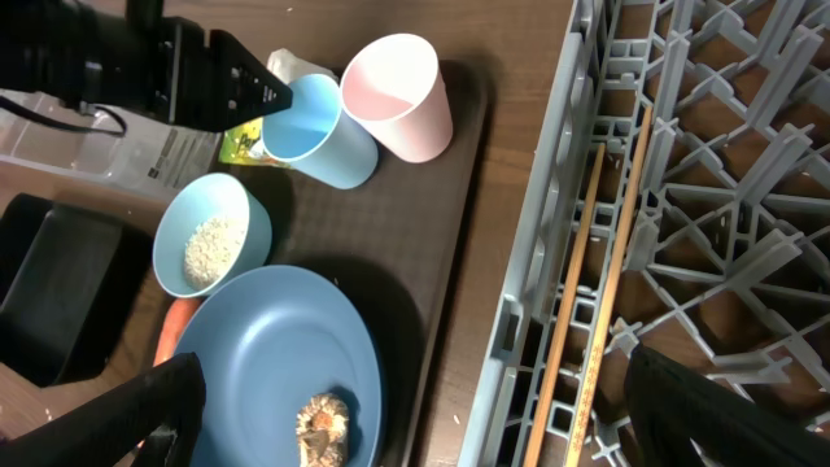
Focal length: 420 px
Query: please estimate depth for the pale pink cup at (x=393, y=90)
(in meters) Use a full sentence.
Result: From where the picture was taken, the pale pink cup at (x=393, y=90) is about 0.340 meters away.
Query: please estimate depth for the light-blue cup at (x=214, y=196)
(in meters) Use a full sentence.
Result: From where the picture was taken, the light-blue cup at (x=214, y=196) is about 0.418 meters away.
Query: Sideways move to line up with the light-blue cup at (x=214, y=196), please. (in meters) Use a full sentence.
Result: The side-to-side move that centers the gripper on the light-blue cup at (x=214, y=196) is 0.198 meters left.
